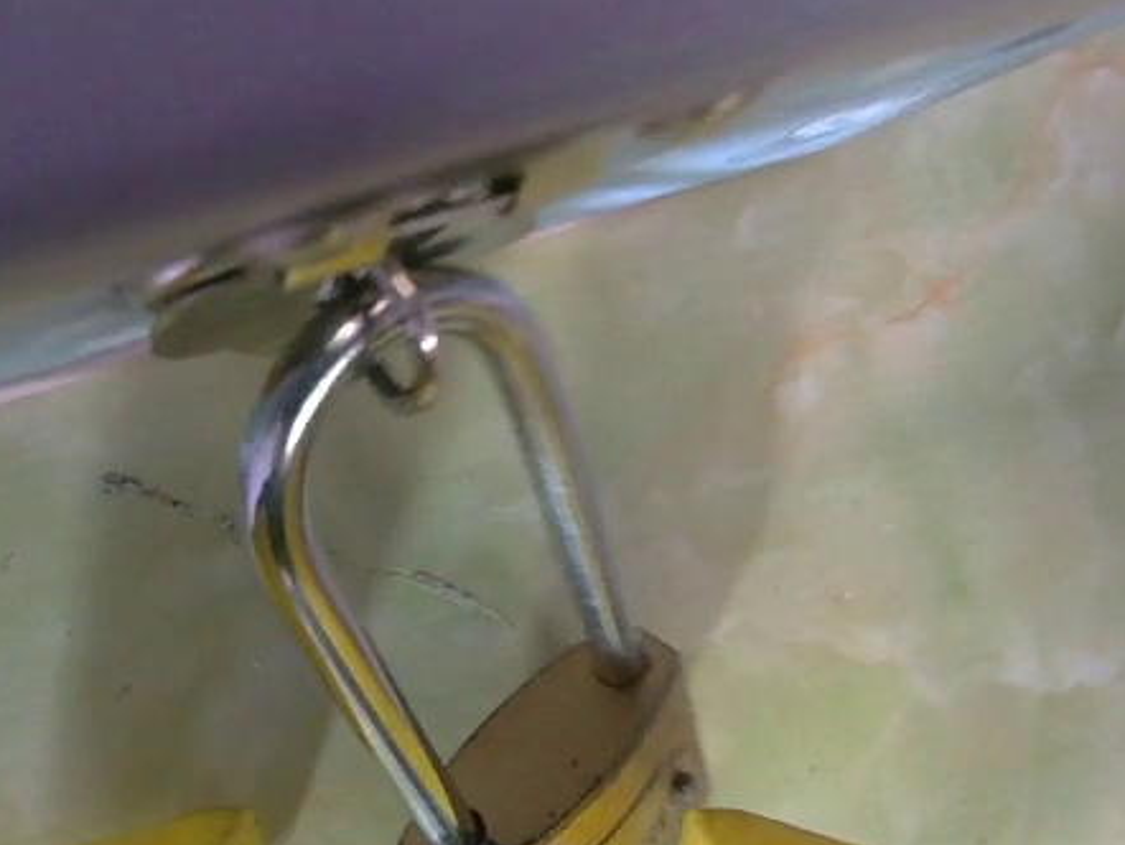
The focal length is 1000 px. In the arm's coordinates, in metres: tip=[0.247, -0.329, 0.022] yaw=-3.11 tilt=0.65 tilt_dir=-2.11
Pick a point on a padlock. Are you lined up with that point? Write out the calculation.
Padlock: pixel (566, 795)
Spot straight below the gripper: (469, 795)
Offset right in the image ≈ 0.005 m
Offset up in the image ≈ 0.002 m
Image right, in the arm's axes = (cos(yaw), sin(yaw)) = (cos(-3.11), sin(-3.11)) = (-1.000, -0.032)
Image up, in the arm's axes = (-sin(yaw), cos(yaw)) = (0.032, -1.000)
Move = offset right × image right + offset up × image up = 0.005 × (-1.000, -0.032) + 0.002 × (0.032, -1.000) = (-0.005, -0.002) m
Target = tip + move = (0.247, -0.329) + (-0.005, -0.002) = (0.242, -0.331) m
Length of the move = √((-0.005)² + (-0.002)²) = 0.005 m
Lined up (within 0.02 m)? 0.005 < 0.02, so yes
